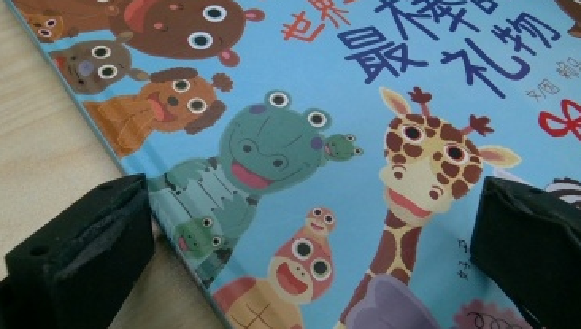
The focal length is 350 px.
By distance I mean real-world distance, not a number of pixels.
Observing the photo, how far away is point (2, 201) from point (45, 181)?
0.012 m

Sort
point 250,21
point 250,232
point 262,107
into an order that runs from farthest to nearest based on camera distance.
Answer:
point 250,21 → point 262,107 → point 250,232

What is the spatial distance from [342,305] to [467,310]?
3.3 cm

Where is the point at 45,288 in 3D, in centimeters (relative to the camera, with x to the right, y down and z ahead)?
(-3.9, 1.9, 5.2)

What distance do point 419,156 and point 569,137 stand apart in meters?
0.058

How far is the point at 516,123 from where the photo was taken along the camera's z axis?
0.123m

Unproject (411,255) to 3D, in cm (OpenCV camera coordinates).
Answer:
(3.3, 2.5, 9.5)

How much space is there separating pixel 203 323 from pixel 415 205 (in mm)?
68

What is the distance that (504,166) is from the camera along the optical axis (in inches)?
4.46

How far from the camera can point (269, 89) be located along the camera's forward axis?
0.118 metres

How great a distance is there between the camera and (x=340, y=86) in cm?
12.2

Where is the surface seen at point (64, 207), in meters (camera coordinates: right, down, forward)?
(-0.067, 0.013, 0.100)

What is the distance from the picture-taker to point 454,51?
13.9 centimetres

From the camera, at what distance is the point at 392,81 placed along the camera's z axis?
12.7 cm

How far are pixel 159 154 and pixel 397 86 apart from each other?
0.279 feet

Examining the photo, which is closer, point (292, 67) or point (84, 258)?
point (84, 258)

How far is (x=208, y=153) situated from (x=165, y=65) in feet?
0.128

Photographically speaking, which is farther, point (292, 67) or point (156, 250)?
point (292, 67)

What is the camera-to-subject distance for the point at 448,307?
8.9 centimetres

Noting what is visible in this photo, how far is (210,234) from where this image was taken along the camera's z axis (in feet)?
0.300

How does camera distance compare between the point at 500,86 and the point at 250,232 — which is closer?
the point at 250,232

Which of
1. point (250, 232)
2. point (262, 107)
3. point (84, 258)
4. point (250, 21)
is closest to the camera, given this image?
point (84, 258)

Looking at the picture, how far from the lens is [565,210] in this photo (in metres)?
0.069
